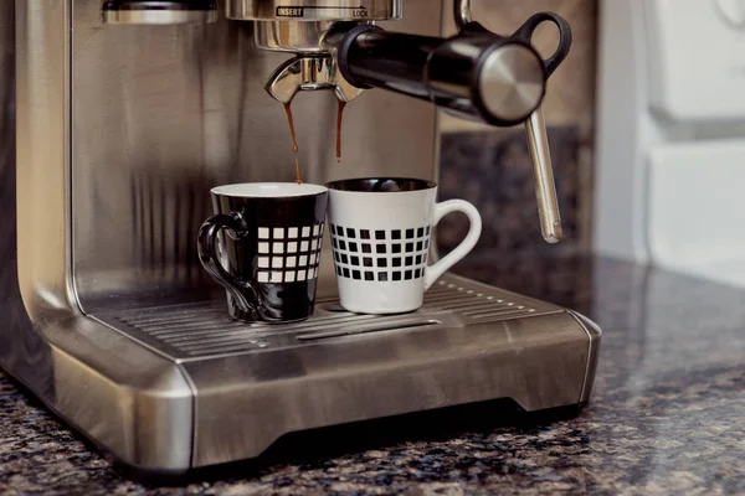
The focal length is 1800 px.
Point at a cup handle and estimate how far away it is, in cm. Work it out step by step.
Pixel: (216, 267)
Edge pixels: (210, 217), (246, 311)
Apparent size = √((246 - 210)² + (311 - 217)²) = 101 px
True size ≈ 5.8 cm
Distance from the camera = focal length × true size / apparent size = 1800 × 5.8 / 101 = 103.4 cm
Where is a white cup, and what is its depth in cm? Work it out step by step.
Pixel: (390, 241)
Edge pixels: (350, 310), (424, 180)
Apparent size = √((424 - 350)² + (310 - 180)²) = 150 px
True size ≈ 8.8 cm
Distance from the camera = focal length × true size / apparent size = 1800 × 8.8 / 150 = 105.6 cm
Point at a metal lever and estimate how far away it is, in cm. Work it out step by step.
Pixel: (539, 127)
Edge pixels: (539, 13), (549, 241)
Apparent size = √((549 - 539)² + (241 - 13)²) = 228 px
True size ≈ 12.5 cm
Distance from the camera = focal length × true size / apparent size = 1800 × 12.5 / 228 = 98.7 cm
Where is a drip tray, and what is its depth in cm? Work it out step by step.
Pixel: (353, 365)
Edge pixels: (129, 391), (595, 342)
Apparent size = √((595 - 129)² + (391 - 342)²) = 469 px
True size ≈ 26.5 cm
Distance from the camera = focal length × true size / apparent size = 1800 × 26.5 / 469 = 101.7 cm
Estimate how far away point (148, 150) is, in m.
1.08
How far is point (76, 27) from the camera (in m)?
1.05
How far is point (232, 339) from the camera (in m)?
1.01
